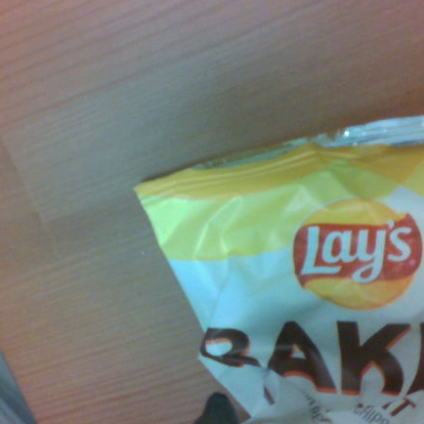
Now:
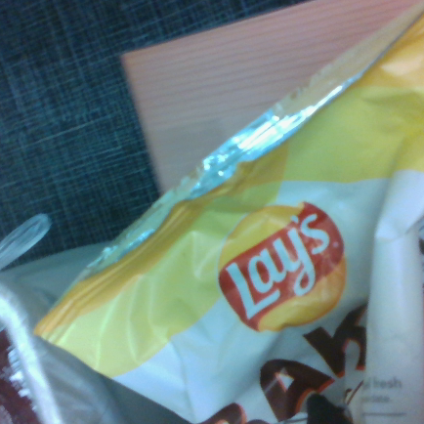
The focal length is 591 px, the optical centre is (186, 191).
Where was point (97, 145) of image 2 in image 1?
hidden
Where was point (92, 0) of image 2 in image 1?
out of view
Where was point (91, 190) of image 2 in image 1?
hidden
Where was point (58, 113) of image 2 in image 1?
out of view
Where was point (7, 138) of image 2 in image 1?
out of view
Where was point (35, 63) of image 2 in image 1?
out of view
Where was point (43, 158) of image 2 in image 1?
out of view
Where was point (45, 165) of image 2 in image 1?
out of view
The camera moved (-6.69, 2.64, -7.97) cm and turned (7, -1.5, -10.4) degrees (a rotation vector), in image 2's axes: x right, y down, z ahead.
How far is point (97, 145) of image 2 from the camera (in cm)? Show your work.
In image 1: hidden, so can't triangulate
Depth ≈ 81.4 cm
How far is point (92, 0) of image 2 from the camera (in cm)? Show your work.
In image 1: out of view, so can't triangulate
Depth ≈ 79.1 cm
